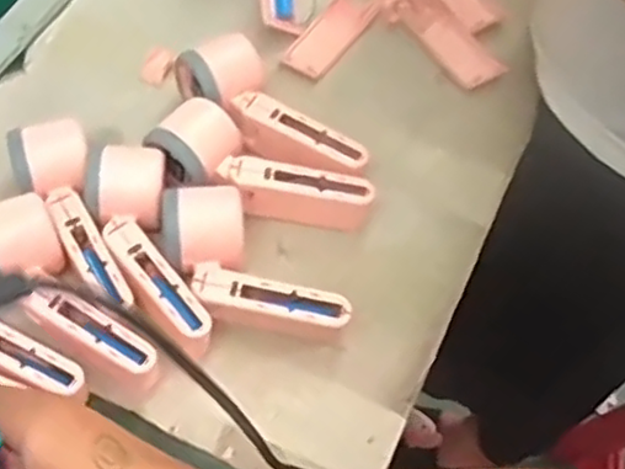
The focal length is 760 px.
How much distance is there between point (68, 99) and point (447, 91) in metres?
0.312

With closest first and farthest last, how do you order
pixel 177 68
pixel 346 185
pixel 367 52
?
1. pixel 346 185
2. pixel 177 68
3. pixel 367 52

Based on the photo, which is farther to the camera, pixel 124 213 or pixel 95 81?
pixel 95 81

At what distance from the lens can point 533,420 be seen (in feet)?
3.080

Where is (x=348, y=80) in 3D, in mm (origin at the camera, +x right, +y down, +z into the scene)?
(27, -128, 665)

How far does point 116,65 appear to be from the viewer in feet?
2.108

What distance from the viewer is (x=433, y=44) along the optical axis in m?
0.689

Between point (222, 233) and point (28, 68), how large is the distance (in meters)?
0.246

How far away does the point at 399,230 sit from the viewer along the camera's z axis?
22.88 inches

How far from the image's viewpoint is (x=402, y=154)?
0.642 m

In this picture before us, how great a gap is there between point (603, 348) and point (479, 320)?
0.125 m

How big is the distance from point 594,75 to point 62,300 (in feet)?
1.295

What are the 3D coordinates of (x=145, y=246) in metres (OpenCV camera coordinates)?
(-0.113, 0.008, 0.501)

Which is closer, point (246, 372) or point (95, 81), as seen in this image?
point (246, 372)

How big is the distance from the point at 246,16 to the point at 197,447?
1.244 feet

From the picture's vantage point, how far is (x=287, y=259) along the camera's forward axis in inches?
21.83

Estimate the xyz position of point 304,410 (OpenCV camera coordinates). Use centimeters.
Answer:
(-0.7, 11.6, 50.0)

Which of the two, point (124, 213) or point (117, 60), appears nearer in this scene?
point (124, 213)

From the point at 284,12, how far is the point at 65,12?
0.191m

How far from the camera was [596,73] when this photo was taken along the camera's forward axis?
569mm

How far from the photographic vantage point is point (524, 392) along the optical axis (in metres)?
0.902

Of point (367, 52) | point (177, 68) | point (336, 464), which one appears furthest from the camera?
point (367, 52)

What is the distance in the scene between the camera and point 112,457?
30.0cm
